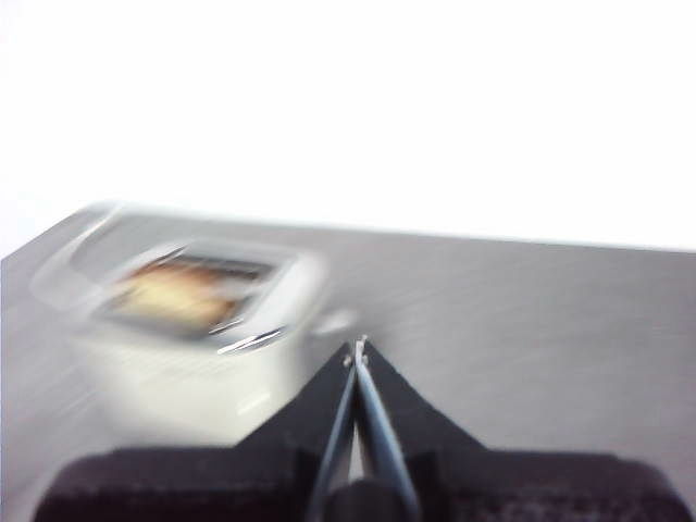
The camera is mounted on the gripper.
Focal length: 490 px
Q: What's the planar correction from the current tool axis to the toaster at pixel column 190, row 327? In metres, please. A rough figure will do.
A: left: 0.16 metres, down: 0.16 metres
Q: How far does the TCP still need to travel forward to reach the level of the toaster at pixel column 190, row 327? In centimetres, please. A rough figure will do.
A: 31 centimetres
